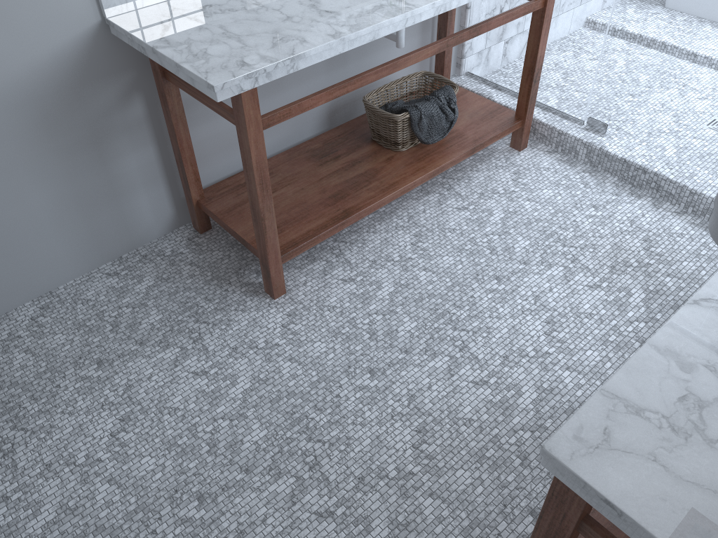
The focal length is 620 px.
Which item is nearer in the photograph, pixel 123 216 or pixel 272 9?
pixel 272 9

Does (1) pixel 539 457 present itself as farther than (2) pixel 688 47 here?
No

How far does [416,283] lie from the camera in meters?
2.29

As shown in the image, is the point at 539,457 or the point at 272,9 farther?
the point at 272,9

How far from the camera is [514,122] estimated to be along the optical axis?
2793 millimetres

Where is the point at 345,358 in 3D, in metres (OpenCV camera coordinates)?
(-0.04, 0.29, 2.04)

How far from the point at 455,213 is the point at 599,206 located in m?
0.61

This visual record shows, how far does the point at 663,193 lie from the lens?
8.55 feet

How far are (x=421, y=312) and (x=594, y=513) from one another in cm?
89

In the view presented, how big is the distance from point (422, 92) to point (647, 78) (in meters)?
2.39

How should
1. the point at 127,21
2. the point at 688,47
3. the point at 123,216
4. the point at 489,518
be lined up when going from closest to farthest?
the point at 489,518
the point at 127,21
the point at 123,216
the point at 688,47

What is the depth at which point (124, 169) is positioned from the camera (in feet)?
7.38

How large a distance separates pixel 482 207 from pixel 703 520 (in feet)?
6.11

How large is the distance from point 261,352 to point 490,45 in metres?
4.21

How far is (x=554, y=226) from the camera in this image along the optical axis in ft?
8.23

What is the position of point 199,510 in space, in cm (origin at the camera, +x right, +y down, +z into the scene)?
(-43, 65, 167)

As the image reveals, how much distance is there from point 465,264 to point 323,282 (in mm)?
543

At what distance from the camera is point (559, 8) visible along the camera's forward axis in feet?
16.7

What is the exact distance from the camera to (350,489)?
5.60 ft

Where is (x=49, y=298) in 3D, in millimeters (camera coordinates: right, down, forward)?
(-1131, 106, 2271)

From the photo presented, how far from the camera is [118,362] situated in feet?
6.71

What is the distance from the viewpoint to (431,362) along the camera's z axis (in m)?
2.02

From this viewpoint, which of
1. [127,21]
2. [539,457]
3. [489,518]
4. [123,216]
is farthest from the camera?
[123,216]
